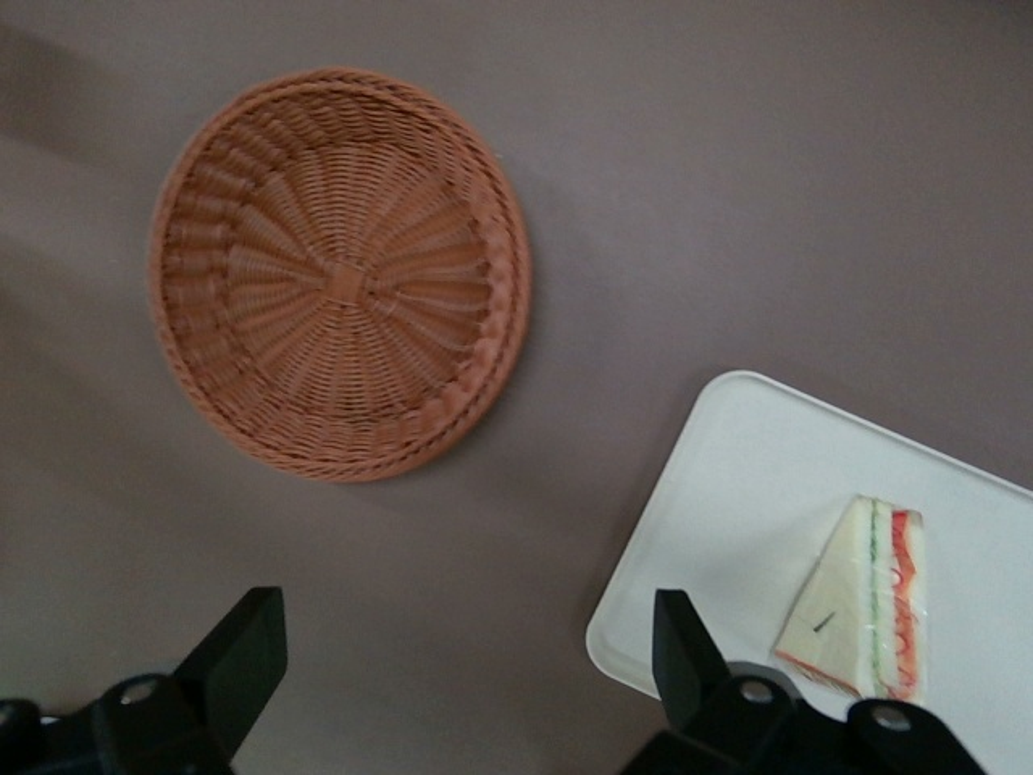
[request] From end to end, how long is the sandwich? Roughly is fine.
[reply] Approximately 0.14 meters.
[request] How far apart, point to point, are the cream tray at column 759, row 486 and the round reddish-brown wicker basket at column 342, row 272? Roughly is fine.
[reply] They're about 0.36 meters apart.
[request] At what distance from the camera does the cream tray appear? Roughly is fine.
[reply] I'd estimate 0.47 meters.
